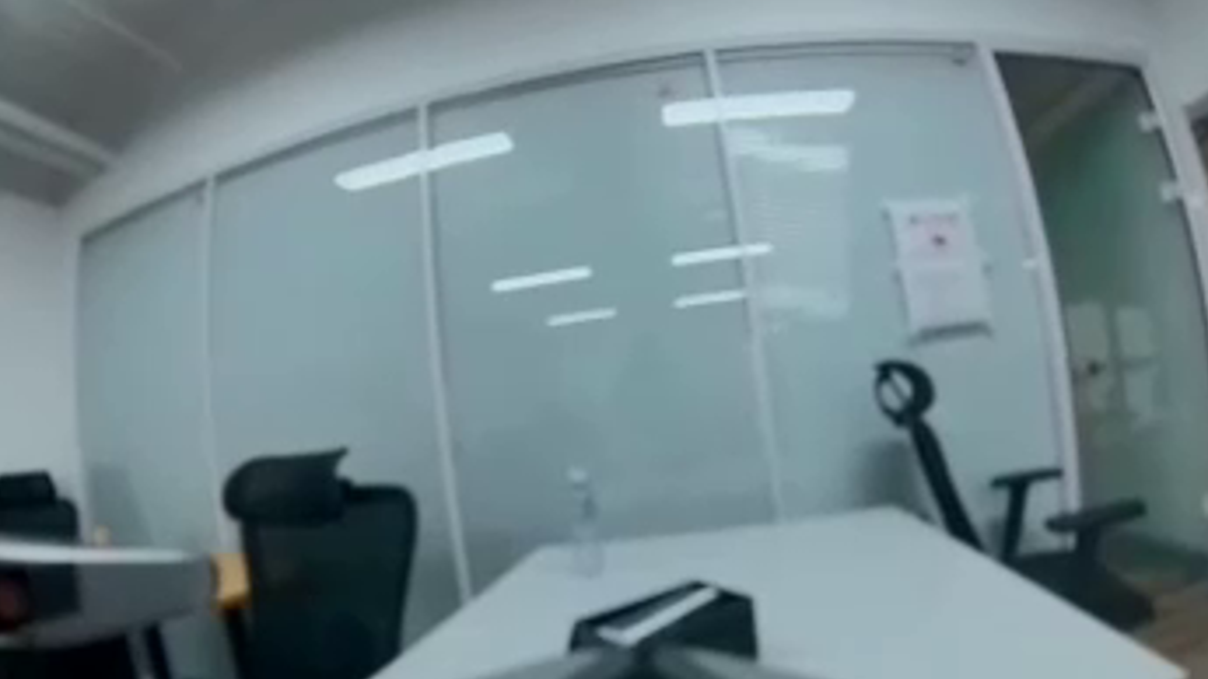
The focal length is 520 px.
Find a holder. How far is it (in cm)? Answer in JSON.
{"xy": [667, 617], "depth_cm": 62.2}
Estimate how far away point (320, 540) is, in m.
1.04
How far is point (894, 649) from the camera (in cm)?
60.1
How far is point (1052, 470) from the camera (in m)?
1.43
